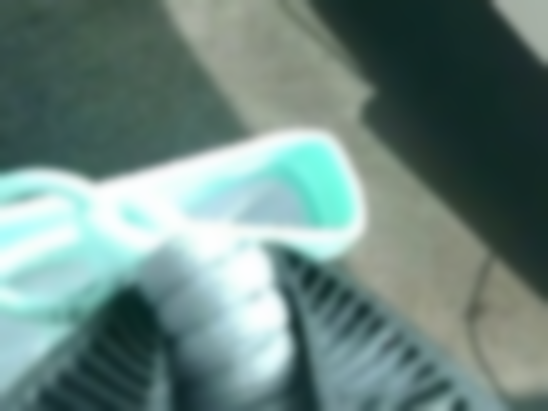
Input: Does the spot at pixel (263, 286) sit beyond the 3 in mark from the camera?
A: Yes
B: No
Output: A: Yes
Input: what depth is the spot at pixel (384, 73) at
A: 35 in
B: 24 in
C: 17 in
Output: C: 17 in
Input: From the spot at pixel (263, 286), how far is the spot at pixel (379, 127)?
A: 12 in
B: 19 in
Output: A: 12 in
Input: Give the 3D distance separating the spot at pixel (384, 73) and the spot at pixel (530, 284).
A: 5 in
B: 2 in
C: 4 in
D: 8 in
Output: A: 5 in
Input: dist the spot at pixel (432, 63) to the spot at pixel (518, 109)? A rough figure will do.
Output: 2 in.
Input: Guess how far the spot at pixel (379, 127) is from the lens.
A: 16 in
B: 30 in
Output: A: 16 in
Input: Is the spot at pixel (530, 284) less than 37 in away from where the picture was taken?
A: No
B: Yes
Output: B: Yes
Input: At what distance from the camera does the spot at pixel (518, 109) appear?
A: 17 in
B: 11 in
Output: A: 17 in
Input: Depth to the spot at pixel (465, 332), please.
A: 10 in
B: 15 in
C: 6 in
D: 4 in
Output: B: 15 in
